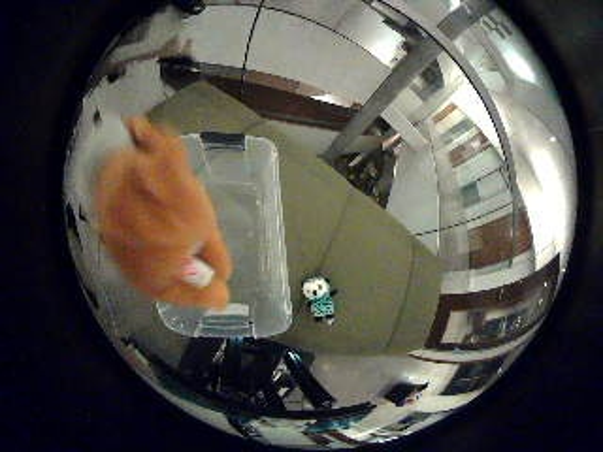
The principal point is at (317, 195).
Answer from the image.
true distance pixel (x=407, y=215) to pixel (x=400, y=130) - 3.26 metres
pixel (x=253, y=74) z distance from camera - 2.40 metres
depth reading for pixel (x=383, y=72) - 2.82 metres
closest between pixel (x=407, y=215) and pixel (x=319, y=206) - pixel (x=319, y=206)
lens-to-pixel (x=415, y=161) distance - 4.20 metres
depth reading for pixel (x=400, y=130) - 4.41 metres
